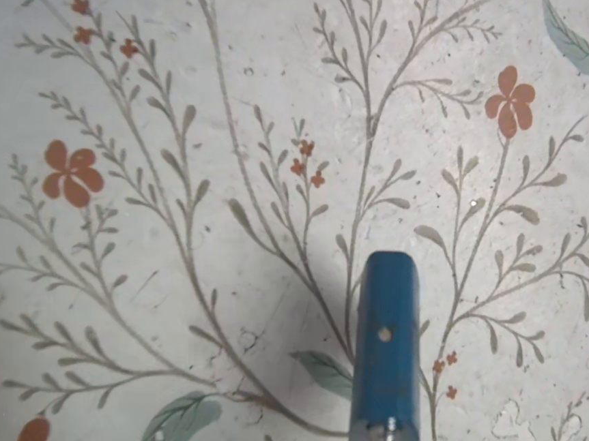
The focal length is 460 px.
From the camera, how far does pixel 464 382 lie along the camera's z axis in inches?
5.47

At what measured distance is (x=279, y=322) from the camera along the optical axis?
5.22 inches

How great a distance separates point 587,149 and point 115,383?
0.157 meters

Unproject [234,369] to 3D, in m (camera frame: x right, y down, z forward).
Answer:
(-0.016, 0.040, 0.132)

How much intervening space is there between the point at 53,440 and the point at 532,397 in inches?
5.58

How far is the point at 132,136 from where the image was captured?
5.02 inches

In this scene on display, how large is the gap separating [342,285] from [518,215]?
0.061 meters

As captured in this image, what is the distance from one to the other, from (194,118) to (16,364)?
7.3 centimetres

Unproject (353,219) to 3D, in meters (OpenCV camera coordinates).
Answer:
(0.018, 0.000, 0.133)

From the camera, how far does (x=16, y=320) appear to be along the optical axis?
0.127 meters

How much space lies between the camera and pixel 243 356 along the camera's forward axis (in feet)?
0.434

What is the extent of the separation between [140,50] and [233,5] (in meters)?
0.026

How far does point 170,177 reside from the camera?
0.129 meters

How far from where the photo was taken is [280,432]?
13.4cm

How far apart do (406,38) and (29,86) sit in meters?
0.097

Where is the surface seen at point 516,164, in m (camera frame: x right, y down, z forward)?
(0.071, -0.017, 0.138)

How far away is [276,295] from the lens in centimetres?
13.2

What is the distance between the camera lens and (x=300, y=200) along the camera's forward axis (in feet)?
0.432
